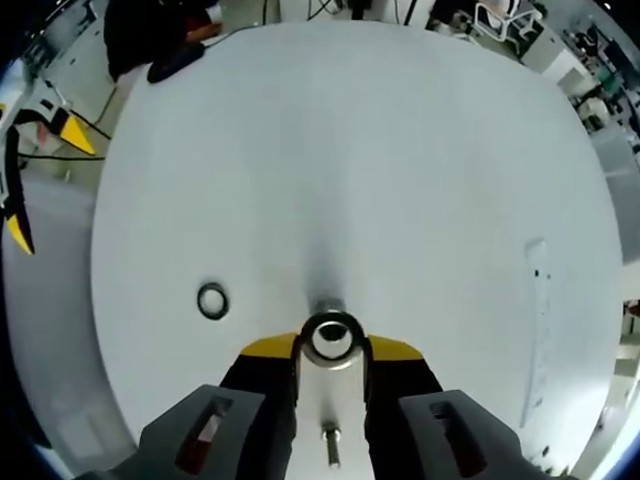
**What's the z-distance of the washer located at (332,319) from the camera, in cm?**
12.8 cm

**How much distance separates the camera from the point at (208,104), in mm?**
233 mm

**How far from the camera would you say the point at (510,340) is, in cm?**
18.8 cm

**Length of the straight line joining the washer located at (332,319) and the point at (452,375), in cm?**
16.9 cm

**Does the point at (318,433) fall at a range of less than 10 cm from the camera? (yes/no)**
no

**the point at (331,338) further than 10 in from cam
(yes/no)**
no

